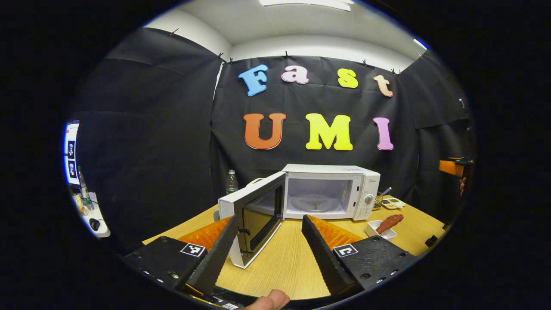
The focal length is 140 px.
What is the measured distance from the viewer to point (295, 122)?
3.108 ft

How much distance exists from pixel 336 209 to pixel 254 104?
96.6 cm

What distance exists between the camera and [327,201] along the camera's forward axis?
0.629 metres

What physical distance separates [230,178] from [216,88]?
34.84 inches

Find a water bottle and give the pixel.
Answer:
(231, 181)

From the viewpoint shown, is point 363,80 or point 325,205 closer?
point 325,205

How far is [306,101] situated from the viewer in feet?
3.091

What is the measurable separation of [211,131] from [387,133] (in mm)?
1371

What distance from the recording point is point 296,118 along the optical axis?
37.30 inches

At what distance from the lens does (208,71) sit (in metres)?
0.830

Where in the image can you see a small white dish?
(372, 231)

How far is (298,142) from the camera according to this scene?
0.936m

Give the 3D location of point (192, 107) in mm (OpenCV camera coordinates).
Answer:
(-557, -380, 773)

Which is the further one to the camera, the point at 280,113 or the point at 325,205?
the point at 280,113

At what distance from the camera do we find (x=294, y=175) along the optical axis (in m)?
0.508

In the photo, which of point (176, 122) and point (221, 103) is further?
point (221, 103)

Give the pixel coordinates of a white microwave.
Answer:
[335,191]

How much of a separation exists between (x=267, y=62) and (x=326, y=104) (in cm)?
71.4

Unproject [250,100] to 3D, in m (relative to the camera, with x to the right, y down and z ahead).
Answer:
(-0.186, -0.505, 1.000)

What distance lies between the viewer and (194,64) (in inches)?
27.21
